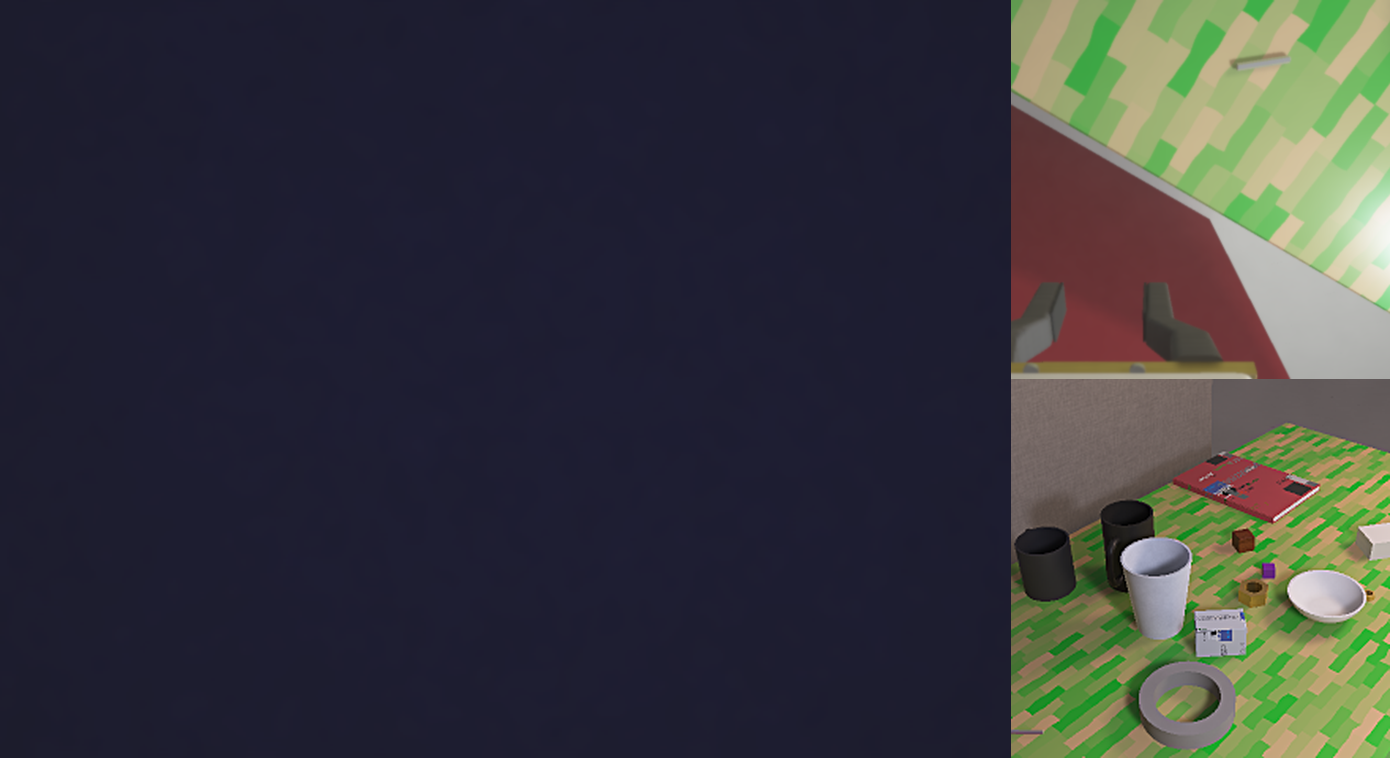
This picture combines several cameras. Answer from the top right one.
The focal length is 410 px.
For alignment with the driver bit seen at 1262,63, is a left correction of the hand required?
No
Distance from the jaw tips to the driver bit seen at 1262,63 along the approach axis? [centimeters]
13.1 cm
